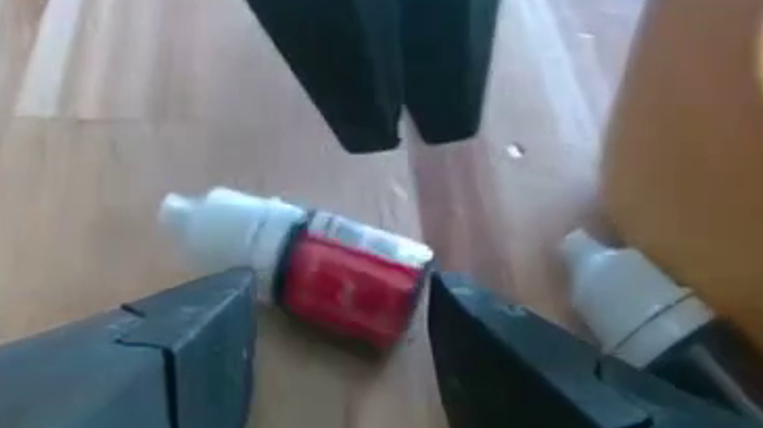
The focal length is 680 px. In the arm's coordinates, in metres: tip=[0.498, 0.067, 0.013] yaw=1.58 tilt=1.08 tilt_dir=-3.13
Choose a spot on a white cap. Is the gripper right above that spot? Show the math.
White cap: pixel (226, 230)
Going straight down, the gripper lands at: (350, 295)
Gap right in the image ≈ -0.021 m
Gap up in the image ≈ 0.014 m
Image right, in the arm's axes = (cos(yaw), sin(yaw)) = (cos(1.58), sin(1.58)) = (-0.009, 1.000)
Image up, in the arm's axes = (-sin(yaw), cos(yaw)) = (-1.000, -0.009)
Move = gap right · image right + gap up · image up = -0.021 · (-0.009, 1.000) + 0.014 · (-1.000, -0.009) = (-0.014, -0.021) m
Target = tip + move = (0.498, 0.067) + (-0.014, -0.021) = (0.484, 0.046) m
Length of the move = √((-0.014)² + (-0.021)²) = 0.025 m
Lined up (within 0.02 m)? 0.025 ≥ 0.02, so no
